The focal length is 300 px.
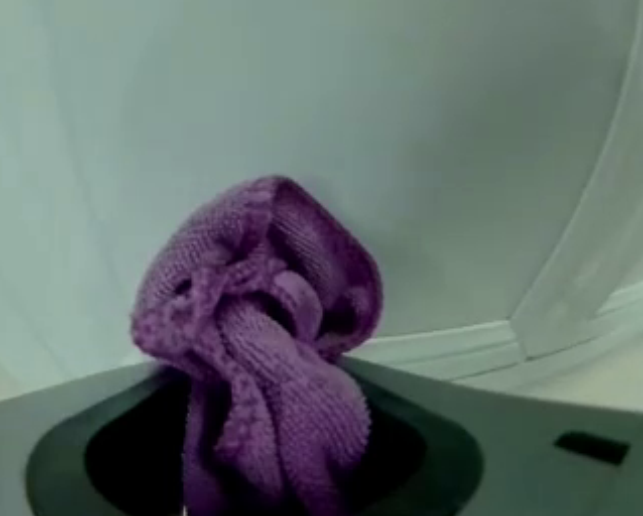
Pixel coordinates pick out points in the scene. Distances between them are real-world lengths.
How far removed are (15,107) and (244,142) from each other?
19.3cm

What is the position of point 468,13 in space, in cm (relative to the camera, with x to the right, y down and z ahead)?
(11.6, -16.9, 17.6)

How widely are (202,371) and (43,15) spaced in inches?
10.00

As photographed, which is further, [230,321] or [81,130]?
[81,130]

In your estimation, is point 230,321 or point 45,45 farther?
point 45,45

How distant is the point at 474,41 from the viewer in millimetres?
189

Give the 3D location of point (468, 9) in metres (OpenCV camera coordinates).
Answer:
(0.116, -0.171, 0.174)

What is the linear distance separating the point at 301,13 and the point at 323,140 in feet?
0.292

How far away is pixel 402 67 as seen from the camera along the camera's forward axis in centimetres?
19.2

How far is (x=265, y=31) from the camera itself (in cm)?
16.1

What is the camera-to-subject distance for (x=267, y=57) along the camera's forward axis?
171 millimetres

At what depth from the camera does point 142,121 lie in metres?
0.177

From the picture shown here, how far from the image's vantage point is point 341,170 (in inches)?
9.05

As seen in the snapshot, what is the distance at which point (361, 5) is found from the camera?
163 millimetres

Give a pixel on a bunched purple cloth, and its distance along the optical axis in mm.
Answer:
(263, 345), 80 mm

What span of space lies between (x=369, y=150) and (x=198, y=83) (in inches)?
5.28

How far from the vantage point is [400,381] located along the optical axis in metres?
0.092
